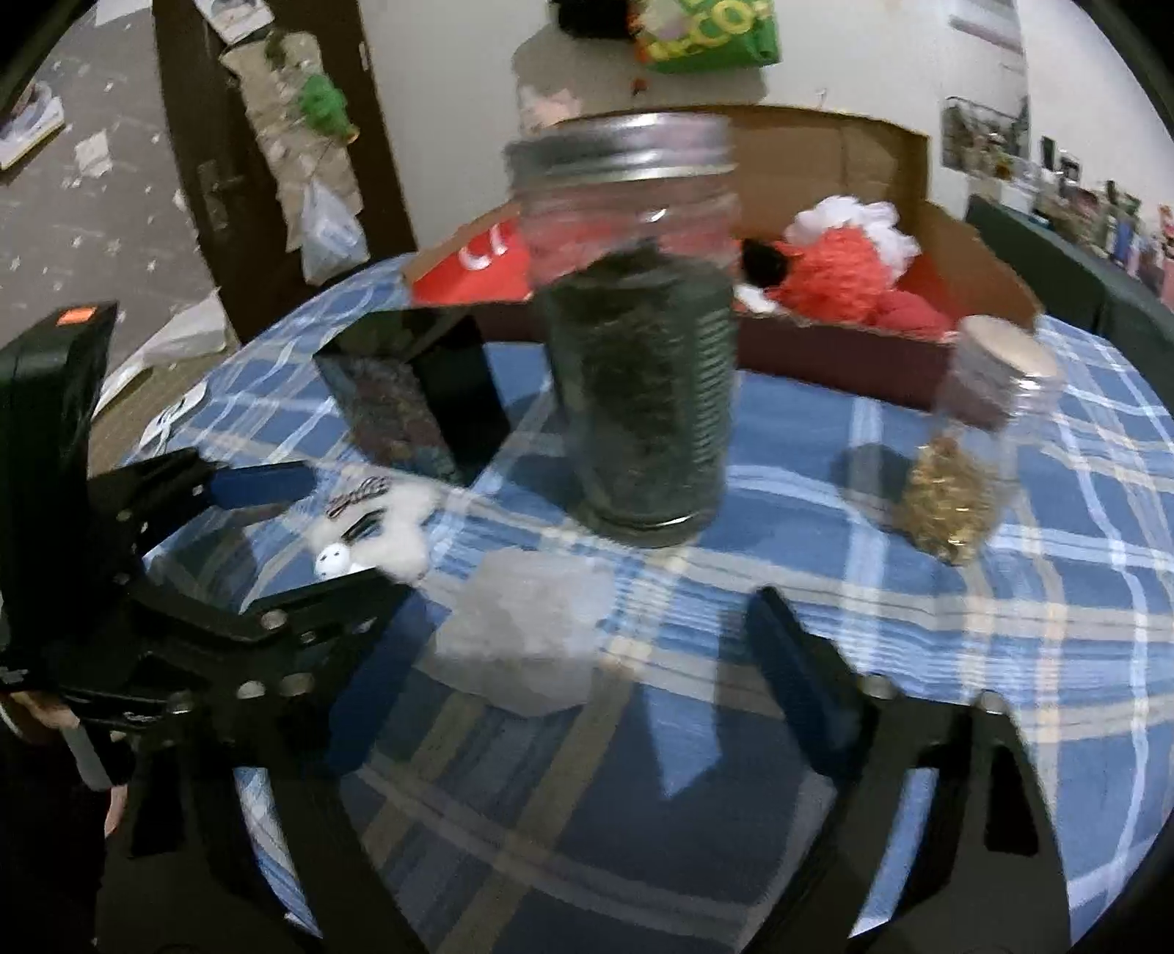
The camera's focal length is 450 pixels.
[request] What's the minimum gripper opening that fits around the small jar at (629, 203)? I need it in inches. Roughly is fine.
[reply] 2 inches
